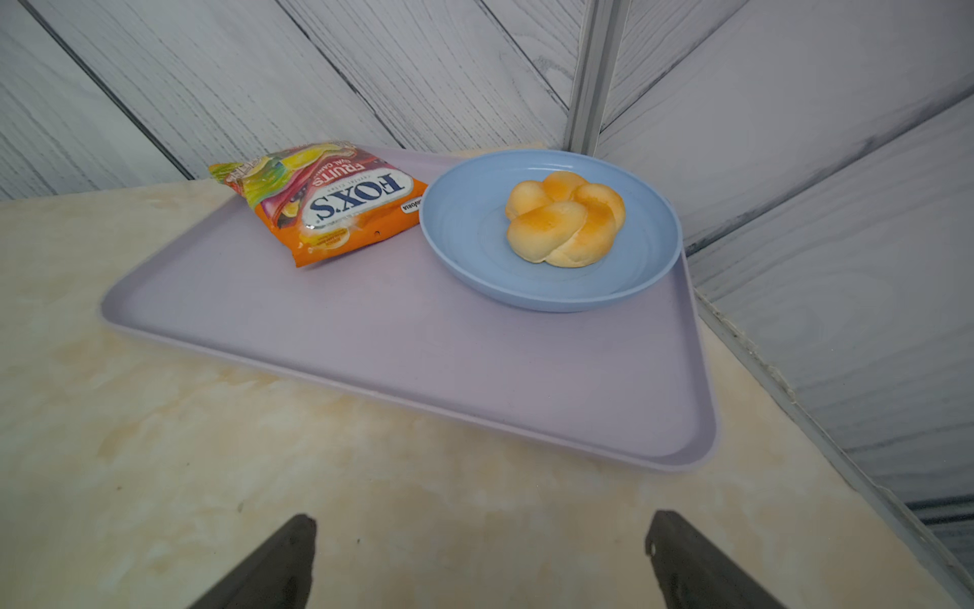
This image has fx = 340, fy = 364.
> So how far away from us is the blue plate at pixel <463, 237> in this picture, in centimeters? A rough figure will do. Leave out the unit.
25
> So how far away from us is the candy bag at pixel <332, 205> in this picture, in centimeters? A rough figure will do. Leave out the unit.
24
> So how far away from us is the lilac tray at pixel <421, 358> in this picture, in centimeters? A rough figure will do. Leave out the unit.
20
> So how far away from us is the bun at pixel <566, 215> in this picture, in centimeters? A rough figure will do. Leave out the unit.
23
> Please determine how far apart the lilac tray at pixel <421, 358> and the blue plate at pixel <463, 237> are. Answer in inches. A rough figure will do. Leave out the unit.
4
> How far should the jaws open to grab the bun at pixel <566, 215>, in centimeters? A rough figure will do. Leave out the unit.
8
